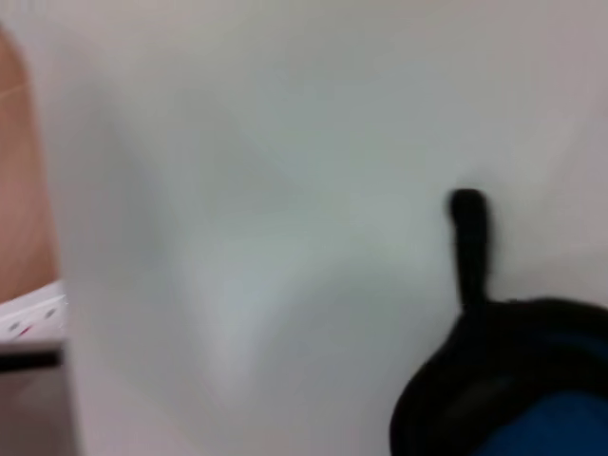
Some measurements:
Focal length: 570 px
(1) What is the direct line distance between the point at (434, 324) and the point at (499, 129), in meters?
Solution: I'd say 0.073 meters.
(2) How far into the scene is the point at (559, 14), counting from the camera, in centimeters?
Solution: Estimated at 20.8 centimeters.
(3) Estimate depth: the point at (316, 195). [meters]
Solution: Approximately 0.217 meters.
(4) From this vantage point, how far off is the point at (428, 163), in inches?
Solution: About 8.2 inches from the camera.
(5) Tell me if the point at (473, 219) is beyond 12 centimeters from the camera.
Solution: Yes
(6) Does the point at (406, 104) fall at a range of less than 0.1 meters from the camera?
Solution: No
